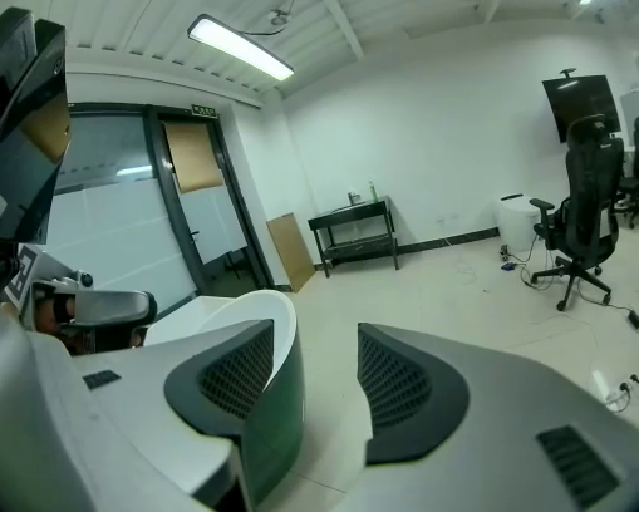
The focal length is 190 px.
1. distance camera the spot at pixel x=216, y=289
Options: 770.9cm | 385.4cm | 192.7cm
192.7cm
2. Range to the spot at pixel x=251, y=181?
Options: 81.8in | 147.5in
81.8in
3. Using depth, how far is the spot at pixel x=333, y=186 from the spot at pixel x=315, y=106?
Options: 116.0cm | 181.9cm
116.0cm
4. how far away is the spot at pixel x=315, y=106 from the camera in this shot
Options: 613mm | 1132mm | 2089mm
2089mm
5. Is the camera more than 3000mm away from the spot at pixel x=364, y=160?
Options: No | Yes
No
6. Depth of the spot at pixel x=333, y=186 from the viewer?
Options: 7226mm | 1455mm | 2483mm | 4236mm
2483mm
